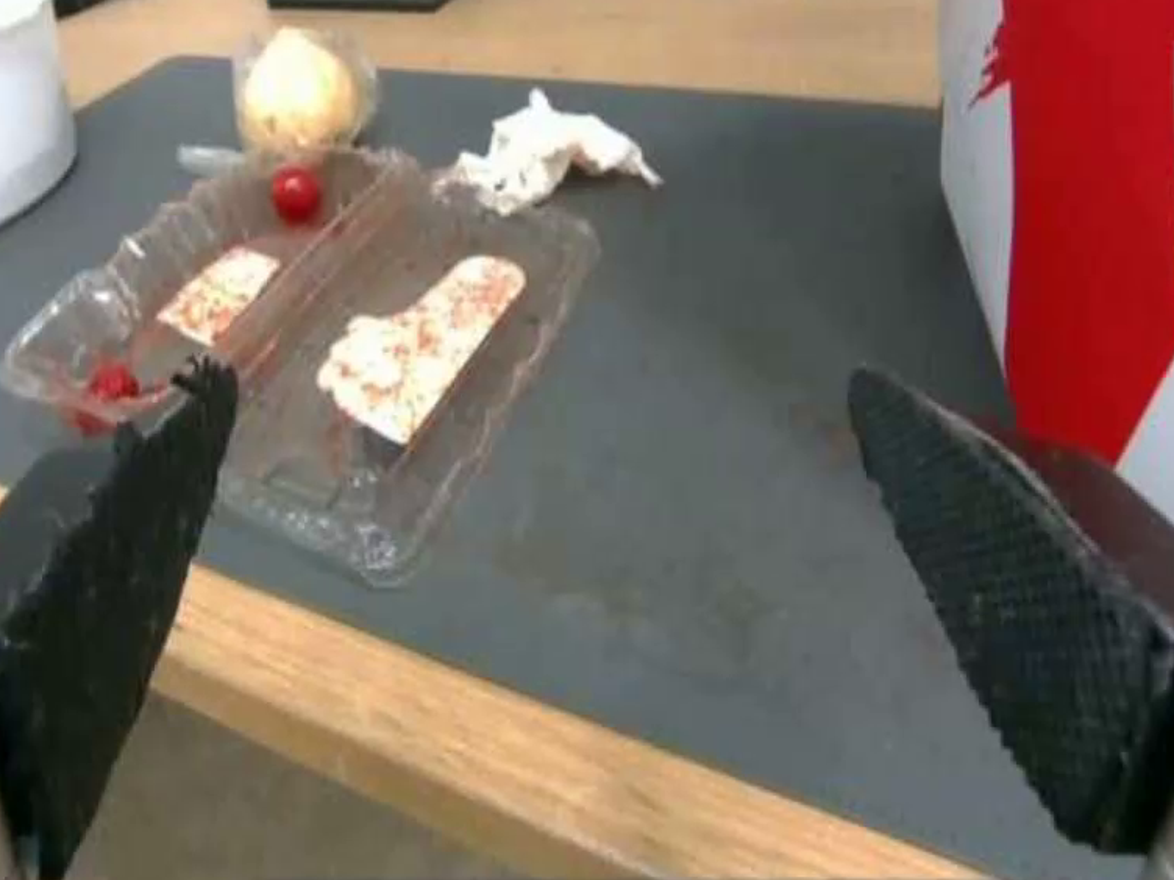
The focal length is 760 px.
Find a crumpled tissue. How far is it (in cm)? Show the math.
Location: (547, 155)
Endpoints: (453, 164), (622, 132)
Size in pixels = sqrt((622 - 453)**2 + (164 - 132)**2) = 172 px
Real size ~ 10.4 cm
Distance = focal length * real size / size in pixels = 760 * 10.4 / 172 = 46.0 cm
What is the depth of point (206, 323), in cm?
36.8
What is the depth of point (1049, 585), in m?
0.083
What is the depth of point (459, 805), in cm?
22.1
